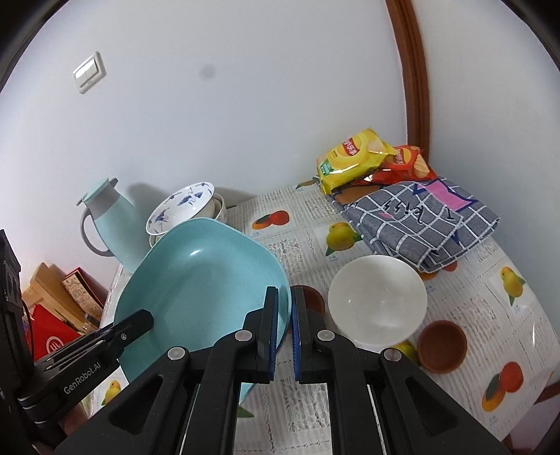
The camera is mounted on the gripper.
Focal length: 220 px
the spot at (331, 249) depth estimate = 14.6 inches
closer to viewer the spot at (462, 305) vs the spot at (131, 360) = the spot at (131, 360)
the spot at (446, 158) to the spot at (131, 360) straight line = 29.4 inches
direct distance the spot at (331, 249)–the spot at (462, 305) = 9.6 inches
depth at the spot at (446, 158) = 18.0 inches
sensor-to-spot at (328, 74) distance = 15.8 inches
